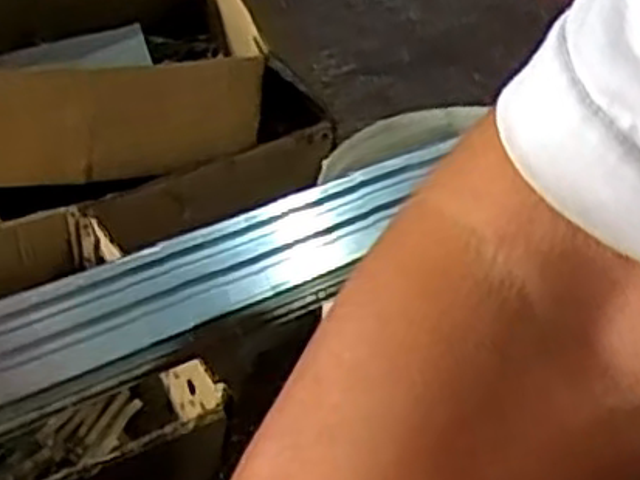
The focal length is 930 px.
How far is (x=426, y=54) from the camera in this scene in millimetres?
1587

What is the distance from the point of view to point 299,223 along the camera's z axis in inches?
22.09

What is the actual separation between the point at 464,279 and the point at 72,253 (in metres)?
0.679

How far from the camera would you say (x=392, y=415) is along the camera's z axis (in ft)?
0.724

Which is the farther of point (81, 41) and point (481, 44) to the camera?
point (481, 44)

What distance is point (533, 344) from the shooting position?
221 millimetres

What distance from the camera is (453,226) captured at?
0.226 metres

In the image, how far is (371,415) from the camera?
0.728 ft

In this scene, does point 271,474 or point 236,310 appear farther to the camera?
point 236,310

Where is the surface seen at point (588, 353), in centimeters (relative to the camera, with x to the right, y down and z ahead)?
(6.2, 2.7, 22.2)

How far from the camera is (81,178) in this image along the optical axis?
90.0 centimetres

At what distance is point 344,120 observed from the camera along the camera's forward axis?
1.543 meters

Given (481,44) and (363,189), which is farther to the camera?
(481,44)

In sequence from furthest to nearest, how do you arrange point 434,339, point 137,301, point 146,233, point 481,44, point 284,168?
point 481,44 → point 284,168 → point 146,233 → point 137,301 → point 434,339

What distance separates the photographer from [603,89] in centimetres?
20.3

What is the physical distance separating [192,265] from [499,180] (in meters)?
0.325

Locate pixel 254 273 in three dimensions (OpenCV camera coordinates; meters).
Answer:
(-0.038, 0.019, 0.542)

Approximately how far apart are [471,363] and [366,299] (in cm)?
3.1

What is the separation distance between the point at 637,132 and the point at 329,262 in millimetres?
372

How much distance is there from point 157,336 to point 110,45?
636 millimetres

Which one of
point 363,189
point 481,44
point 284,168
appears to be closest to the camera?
point 363,189

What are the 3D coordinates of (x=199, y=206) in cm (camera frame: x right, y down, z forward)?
(-12.4, -3.4, 95.5)
